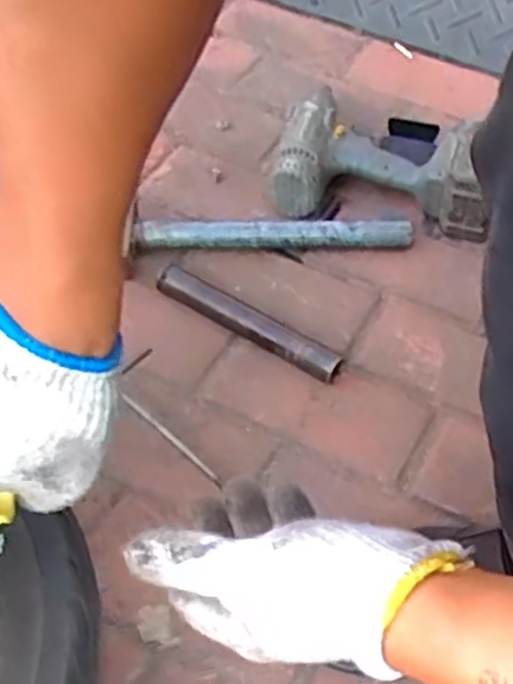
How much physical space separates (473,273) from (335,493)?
268mm

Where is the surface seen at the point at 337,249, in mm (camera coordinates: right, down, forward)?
(84, -90, 815)

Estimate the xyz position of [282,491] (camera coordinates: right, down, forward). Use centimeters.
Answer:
(1.4, 8.1, 42.8)

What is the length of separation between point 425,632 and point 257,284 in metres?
0.53

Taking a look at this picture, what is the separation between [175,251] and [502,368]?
0.49m

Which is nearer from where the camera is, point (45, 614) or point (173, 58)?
point (173, 58)

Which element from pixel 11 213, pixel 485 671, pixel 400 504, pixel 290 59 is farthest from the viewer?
pixel 290 59

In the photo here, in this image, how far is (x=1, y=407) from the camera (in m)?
0.37

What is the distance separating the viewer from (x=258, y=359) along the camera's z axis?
747 mm

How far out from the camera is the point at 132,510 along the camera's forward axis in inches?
25.68

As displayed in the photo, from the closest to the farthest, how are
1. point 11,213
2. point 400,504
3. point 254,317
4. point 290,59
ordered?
point 11,213, point 400,504, point 254,317, point 290,59

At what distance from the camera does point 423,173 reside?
82.8 centimetres

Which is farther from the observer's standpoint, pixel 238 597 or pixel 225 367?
pixel 225 367

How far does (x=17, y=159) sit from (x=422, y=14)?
0.85 m

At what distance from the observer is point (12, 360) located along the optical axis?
0.37 metres

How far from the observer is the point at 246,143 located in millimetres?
931

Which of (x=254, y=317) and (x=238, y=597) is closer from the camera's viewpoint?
(x=238, y=597)

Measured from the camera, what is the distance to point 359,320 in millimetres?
771

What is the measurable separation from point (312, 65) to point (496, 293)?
0.74 metres

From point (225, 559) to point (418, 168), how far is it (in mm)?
589

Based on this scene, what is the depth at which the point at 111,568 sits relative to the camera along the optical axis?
61.5 cm

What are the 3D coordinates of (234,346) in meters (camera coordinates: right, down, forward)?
(-0.019, 0.006, 0.753)

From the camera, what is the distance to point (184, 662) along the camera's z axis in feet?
1.86
